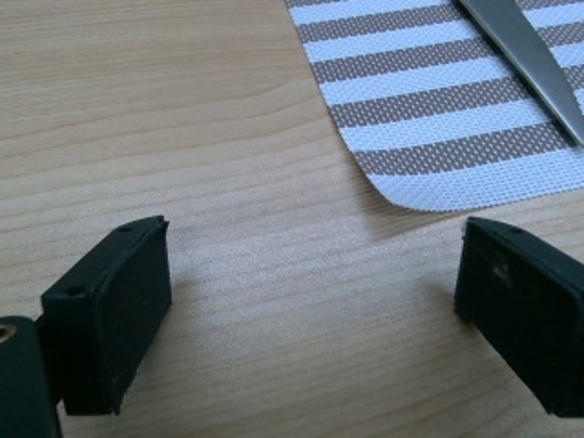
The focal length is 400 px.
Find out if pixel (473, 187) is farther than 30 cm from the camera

no

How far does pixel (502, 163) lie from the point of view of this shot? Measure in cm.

12.7 cm

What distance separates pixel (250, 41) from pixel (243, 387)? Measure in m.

0.124 m

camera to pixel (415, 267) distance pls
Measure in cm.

11.0 cm

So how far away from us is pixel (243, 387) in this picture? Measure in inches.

3.7 in

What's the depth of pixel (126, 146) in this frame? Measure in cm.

12.6 cm

